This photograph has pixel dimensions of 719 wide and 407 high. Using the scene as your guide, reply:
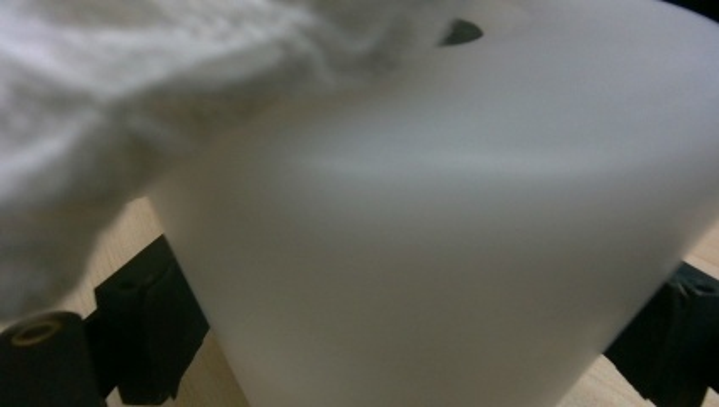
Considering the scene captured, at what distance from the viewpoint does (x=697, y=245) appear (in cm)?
17.9

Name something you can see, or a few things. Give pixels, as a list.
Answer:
- smooth white plastic cup (441, 236)

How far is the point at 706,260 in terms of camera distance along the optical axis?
0.173 m

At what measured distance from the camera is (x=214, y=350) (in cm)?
12.9
